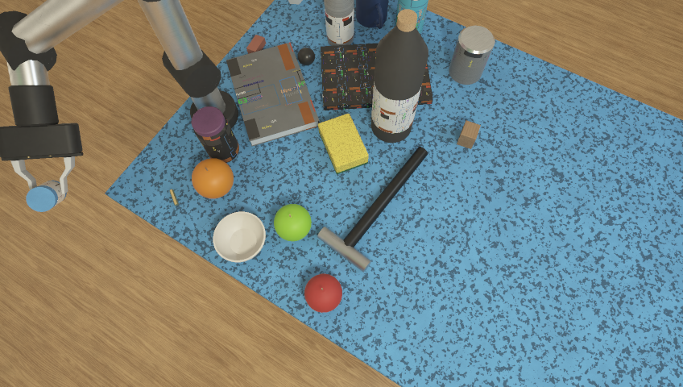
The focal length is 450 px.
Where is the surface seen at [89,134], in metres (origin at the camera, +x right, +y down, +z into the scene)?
(-1.130, -0.266, 2.013)

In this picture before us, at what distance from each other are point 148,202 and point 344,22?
56.3cm

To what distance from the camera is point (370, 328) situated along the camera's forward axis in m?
0.805

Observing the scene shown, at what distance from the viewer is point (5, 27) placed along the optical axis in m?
0.743

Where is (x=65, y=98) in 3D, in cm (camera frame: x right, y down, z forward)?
(-128.6, -44.1, 209.1)

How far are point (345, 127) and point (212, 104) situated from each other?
0.272 metres

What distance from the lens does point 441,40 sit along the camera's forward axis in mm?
1054

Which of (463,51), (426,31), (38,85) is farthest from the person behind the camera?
(426,31)

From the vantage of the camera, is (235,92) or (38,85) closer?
(38,85)

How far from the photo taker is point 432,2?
2.268 metres

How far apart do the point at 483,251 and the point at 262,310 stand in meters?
1.064

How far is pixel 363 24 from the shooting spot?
42.19 inches

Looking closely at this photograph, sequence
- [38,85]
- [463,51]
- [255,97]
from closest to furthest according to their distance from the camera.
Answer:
[38,85], [463,51], [255,97]

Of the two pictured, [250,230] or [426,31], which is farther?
[426,31]

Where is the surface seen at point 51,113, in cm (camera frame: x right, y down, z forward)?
(-51.4, -14.2, 79.4)

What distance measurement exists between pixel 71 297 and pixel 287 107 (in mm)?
1336

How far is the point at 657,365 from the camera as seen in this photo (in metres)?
0.770

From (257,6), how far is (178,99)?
645 mm

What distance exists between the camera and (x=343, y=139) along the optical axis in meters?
0.916

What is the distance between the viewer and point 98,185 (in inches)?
75.33

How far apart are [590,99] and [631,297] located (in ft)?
1.407

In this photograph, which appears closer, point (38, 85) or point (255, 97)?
point (38, 85)

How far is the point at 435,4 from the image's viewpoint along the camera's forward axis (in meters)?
2.261
